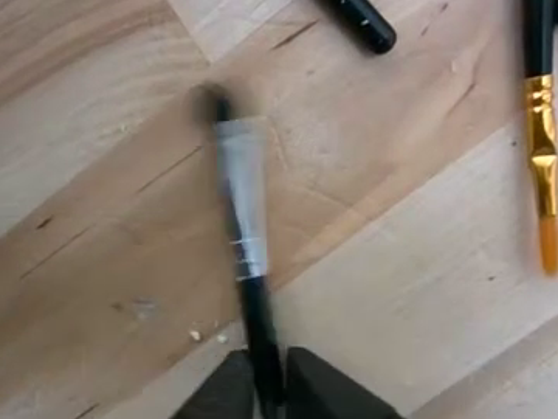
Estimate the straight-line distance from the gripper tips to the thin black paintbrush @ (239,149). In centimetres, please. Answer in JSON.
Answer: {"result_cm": 5}
